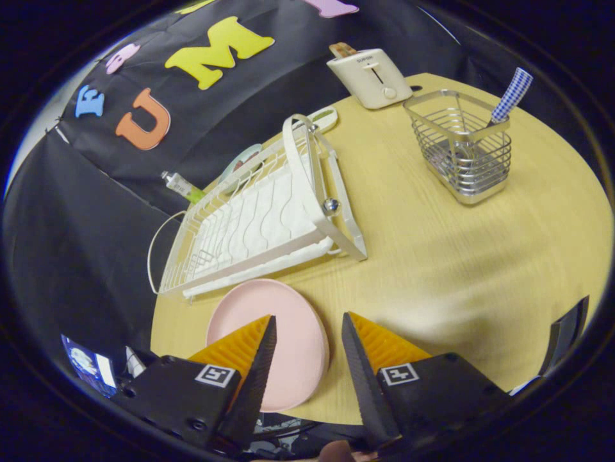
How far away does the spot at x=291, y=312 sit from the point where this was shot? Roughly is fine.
Roughly 0.21 m.

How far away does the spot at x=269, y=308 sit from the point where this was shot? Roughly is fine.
Roughly 0.23 m.

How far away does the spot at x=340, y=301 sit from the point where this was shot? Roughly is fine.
Roughly 0.19 m.

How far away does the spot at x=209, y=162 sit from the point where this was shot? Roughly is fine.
Roughly 0.77 m.

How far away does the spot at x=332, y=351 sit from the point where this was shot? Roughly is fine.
Roughly 0.16 m.

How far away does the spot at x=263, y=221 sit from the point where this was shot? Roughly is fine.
Roughly 0.35 m.

